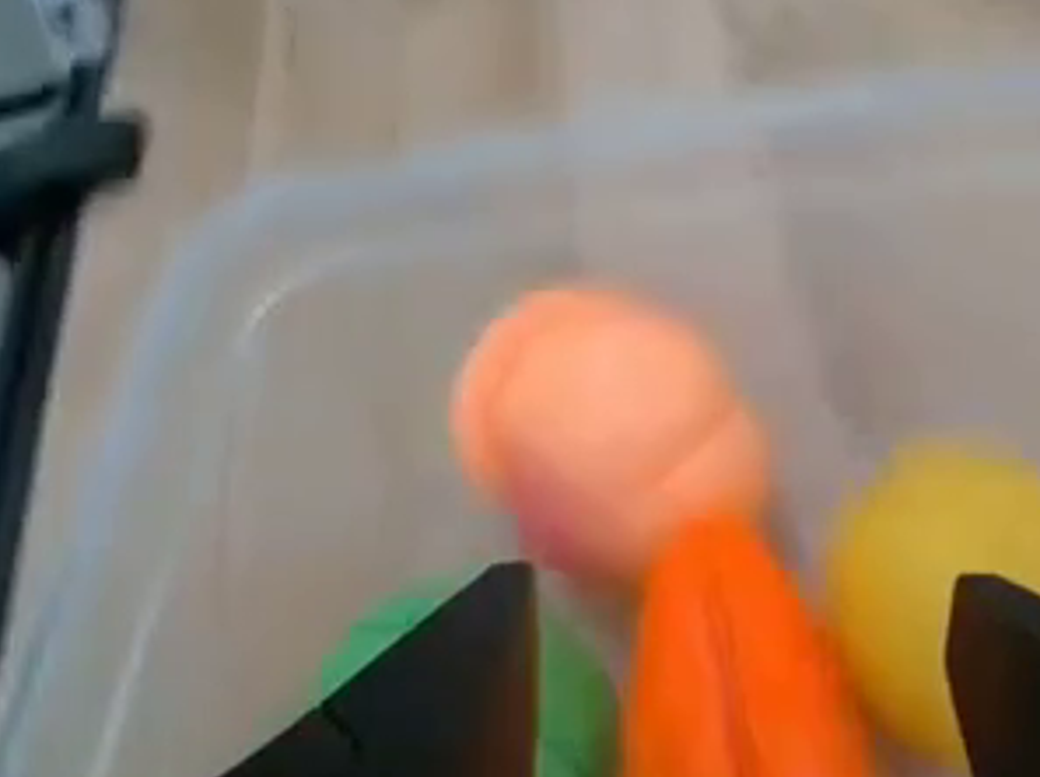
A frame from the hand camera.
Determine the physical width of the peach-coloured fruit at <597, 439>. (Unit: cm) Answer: 4.6 centimetres.
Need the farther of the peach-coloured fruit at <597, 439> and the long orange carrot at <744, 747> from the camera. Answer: The peach-coloured fruit.
